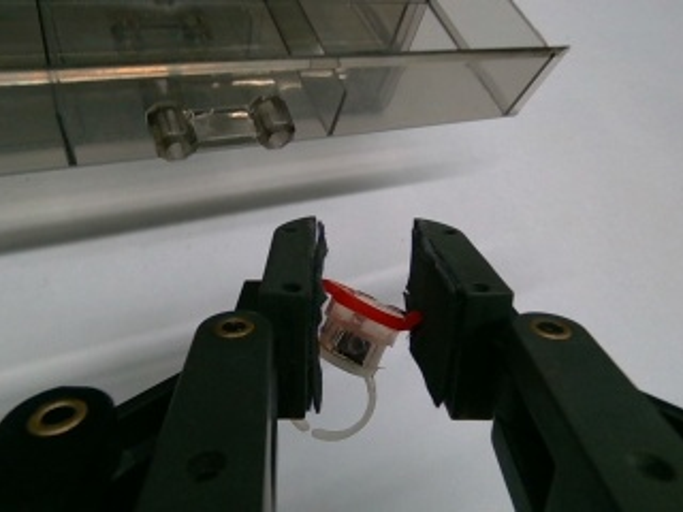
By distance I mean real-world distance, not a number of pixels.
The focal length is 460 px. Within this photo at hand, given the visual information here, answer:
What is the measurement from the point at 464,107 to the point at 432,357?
99mm

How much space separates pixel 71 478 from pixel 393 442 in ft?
0.430

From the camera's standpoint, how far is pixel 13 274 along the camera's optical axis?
0.160 metres

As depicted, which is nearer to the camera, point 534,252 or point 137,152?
point 137,152

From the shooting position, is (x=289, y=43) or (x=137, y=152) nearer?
(x=137, y=152)

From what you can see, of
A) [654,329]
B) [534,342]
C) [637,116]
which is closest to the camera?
[534,342]

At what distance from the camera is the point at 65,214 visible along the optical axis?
17.6cm

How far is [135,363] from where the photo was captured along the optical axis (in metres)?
0.155

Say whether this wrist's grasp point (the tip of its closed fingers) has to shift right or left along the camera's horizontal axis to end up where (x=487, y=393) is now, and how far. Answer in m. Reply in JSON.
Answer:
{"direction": "right", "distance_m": 0.019}

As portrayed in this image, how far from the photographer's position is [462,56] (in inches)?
5.21

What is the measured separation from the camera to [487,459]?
17.0cm

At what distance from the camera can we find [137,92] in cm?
10.3

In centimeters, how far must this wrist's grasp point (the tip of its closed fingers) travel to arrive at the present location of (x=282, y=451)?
7.5

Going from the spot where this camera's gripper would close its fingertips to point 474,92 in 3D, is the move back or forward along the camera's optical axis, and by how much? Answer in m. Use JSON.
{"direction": "forward", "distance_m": 0.037}

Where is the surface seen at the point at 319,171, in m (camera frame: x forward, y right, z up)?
(0.223, -0.011, 0.040)

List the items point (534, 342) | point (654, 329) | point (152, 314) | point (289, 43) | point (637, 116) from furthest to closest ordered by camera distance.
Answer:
point (637, 116) → point (654, 329) → point (289, 43) → point (152, 314) → point (534, 342)

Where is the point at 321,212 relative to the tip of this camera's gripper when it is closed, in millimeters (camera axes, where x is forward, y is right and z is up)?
(96, -17, 27)

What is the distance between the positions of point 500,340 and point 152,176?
0.546 feet

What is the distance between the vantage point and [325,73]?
0.390 ft

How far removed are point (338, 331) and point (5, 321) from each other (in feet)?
0.412

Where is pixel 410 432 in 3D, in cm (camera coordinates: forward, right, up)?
(16.8, 2.5, -6.4)

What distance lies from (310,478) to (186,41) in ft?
0.544

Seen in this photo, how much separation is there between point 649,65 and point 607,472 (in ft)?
1.437

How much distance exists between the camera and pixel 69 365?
0.149 metres

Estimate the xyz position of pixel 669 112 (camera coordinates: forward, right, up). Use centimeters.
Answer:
(34.5, 24.2, 10.7)

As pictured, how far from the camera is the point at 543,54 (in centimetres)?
14.5

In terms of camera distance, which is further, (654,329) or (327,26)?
(654,329)
